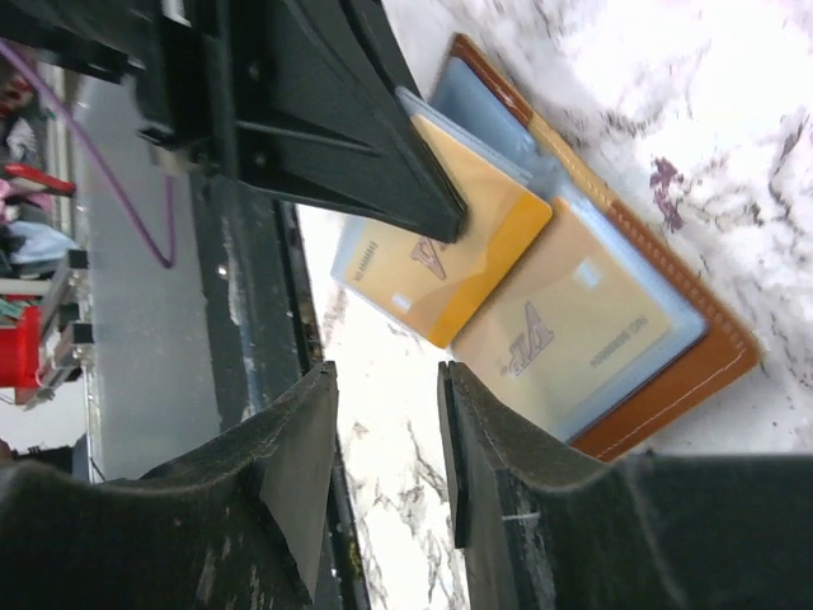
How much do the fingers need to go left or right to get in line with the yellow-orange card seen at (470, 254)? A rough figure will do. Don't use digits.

right twenty-seven millimetres

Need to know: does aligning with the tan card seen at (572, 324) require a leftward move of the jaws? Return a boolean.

false

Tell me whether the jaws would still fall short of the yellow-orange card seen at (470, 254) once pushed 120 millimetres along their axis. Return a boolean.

false

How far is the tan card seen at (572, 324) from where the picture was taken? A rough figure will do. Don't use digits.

one hundred sixty-one millimetres

